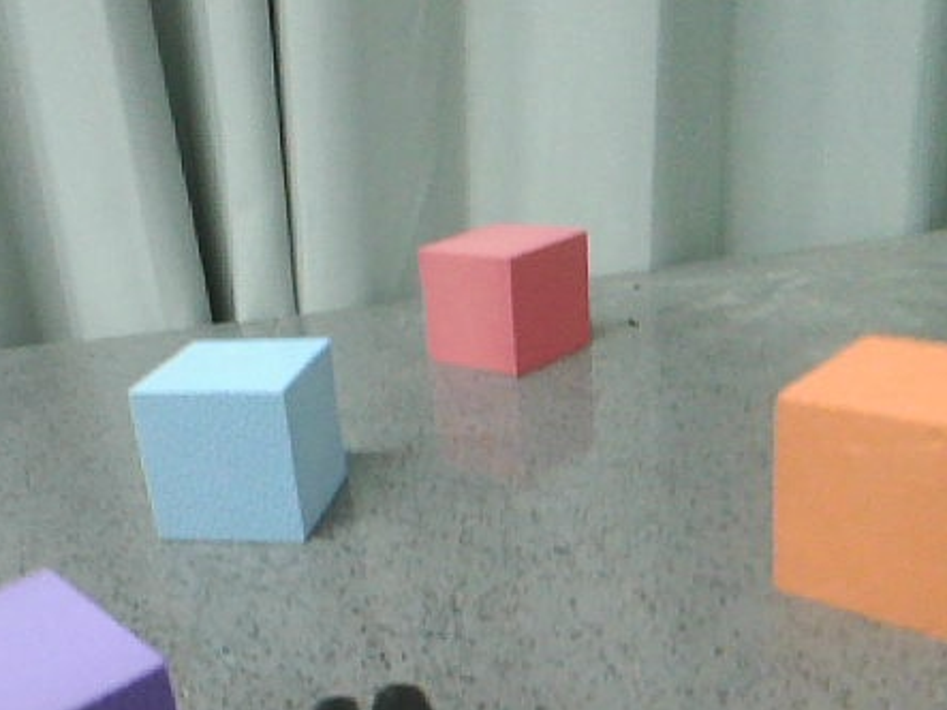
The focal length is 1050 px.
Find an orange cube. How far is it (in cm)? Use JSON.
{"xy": [911, 516], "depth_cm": 28.0}
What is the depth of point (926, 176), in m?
0.667
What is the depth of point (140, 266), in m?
0.675
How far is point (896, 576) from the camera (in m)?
0.289
